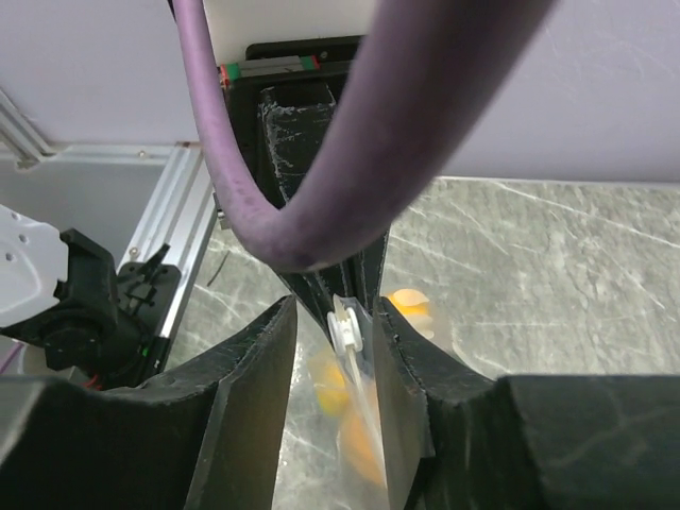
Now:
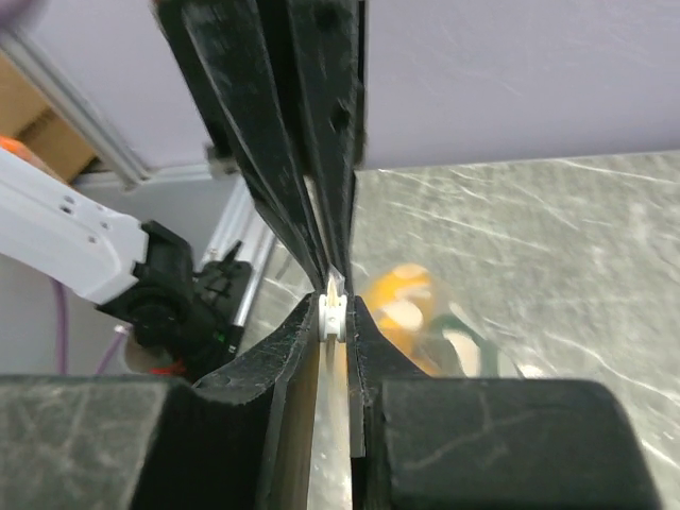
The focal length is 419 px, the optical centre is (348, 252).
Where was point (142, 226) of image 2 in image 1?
[61, 236]
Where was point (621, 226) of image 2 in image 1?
[543, 253]
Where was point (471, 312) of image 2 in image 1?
hidden
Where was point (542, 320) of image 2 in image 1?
[472, 342]
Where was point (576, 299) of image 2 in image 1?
[502, 322]
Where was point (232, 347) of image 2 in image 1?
[156, 362]
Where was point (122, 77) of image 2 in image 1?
[19, 35]
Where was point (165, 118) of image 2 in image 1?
[75, 90]
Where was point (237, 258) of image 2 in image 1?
[163, 262]
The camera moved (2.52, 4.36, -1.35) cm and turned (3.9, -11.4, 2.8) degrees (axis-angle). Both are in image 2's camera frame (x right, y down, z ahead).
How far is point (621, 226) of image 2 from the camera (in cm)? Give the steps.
Match in image 1: (543, 253)
Lens distortion: small
Corrected for the turn = (543, 253) rotated by (-3.9, 11.4, -2.8) degrees = (657, 271)
Shift in y = 271 - 226 = 45 px
Pixels from centre = 271 - 252 = 19 px
Depth = (focal length * move down - pixels from centre * move ahead) / shift = (419 * 4.36 - 19 * (-1.35)) / 45 = (1826.84 - (-25.65)) / 45 = 1852.49 / 45 = 41.2 cm
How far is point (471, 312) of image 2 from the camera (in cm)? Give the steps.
Match in image 1: hidden, so can't triangulate
Depth by eye ~ 40.6 cm
